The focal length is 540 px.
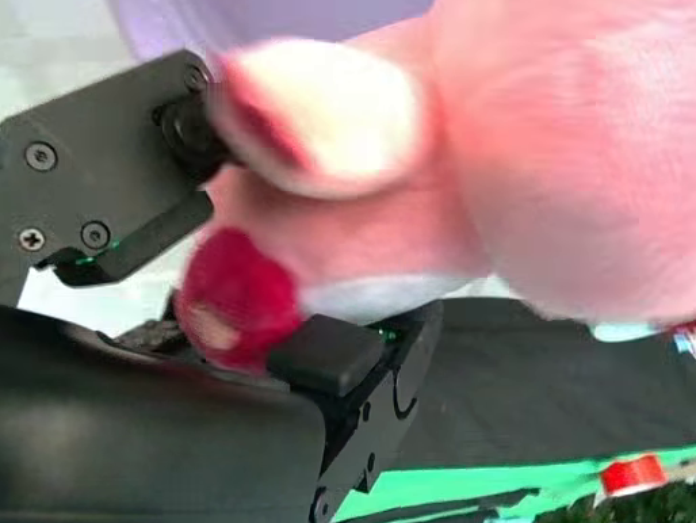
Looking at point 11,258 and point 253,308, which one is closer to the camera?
point 11,258

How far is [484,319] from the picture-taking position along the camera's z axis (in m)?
0.784

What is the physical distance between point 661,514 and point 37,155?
3337 millimetres

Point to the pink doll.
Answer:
(580, 130)

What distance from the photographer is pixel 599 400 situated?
0.750 meters

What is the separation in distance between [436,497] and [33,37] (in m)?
0.793

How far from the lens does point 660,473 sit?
76.9 cm

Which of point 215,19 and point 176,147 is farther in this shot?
point 215,19

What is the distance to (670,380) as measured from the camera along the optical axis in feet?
2.548

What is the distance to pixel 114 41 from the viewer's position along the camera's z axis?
21.5 cm

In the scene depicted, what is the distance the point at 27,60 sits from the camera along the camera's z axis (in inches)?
8.44

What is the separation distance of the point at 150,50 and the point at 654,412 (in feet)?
2.626

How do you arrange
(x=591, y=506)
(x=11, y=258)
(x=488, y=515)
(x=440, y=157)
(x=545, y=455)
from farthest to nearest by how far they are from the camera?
(x=591, y=506), (x=488, y=515), (x=545, y=455), (x=440, y=157), (x=11, y=258)

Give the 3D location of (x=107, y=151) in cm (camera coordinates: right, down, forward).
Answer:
(-3.4, -1.6, 7.5)

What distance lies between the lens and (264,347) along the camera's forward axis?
10.6 cm

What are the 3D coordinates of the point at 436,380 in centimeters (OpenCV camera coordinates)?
(12.2, 16.4, 73.5)

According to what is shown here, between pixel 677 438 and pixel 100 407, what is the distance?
0.866 metres

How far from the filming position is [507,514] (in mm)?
1081
